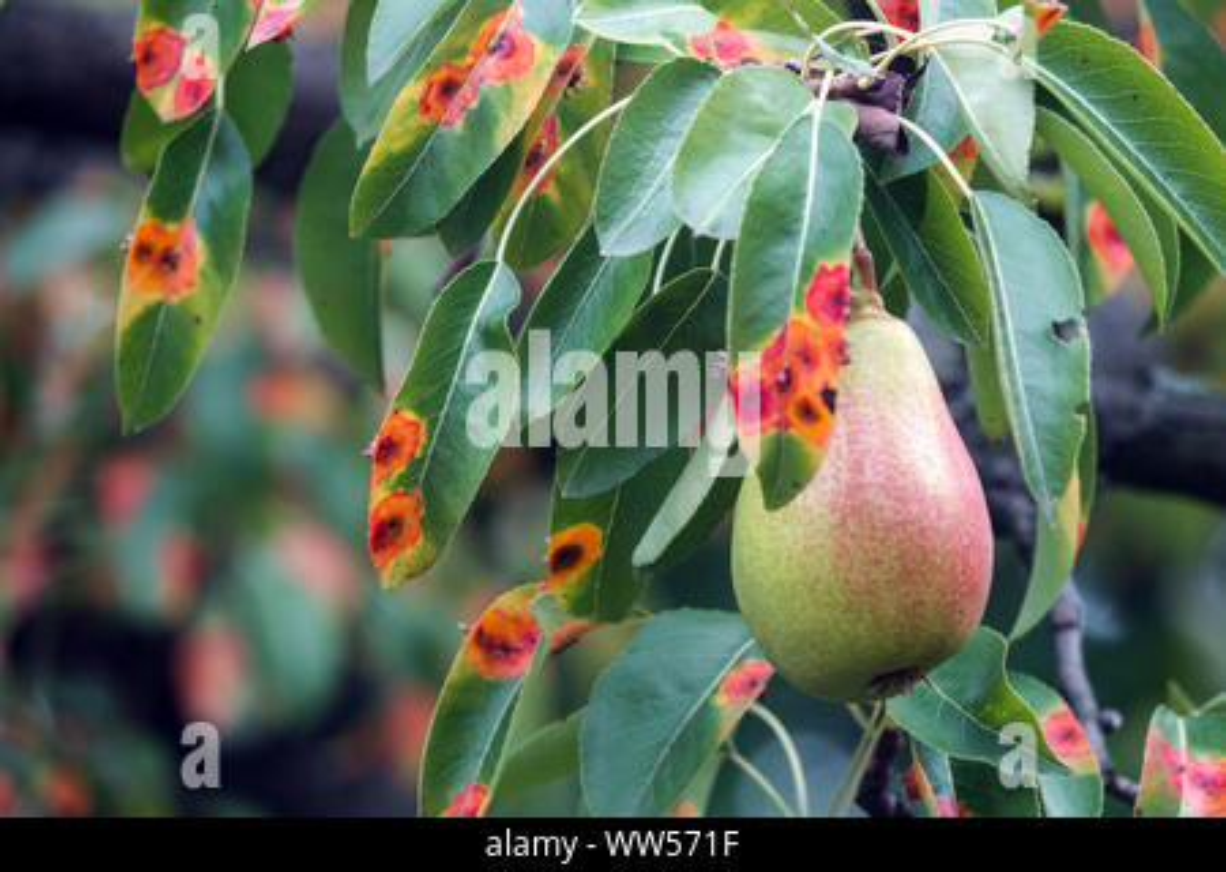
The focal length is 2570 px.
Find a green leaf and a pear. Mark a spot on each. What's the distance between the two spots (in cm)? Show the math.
Green leaf: pixel (1036, 341), depth ≈ 61.3 cm
Pear: pixel (870, 532), depth ≈ 62.0 cm
Gap in the image plane ≈ 6.0 cm
Depth gap = 62.0 - 61.3 = 0.7 cm
Straight-line distance = √(gap in the image plane² + depth gap²) = √(6.0² + 0.7²) = 6.0 cm
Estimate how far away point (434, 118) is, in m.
0.674
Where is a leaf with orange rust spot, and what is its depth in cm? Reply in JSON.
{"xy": [794, 298], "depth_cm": 59.5}
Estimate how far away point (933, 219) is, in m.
0.655
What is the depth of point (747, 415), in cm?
59.4
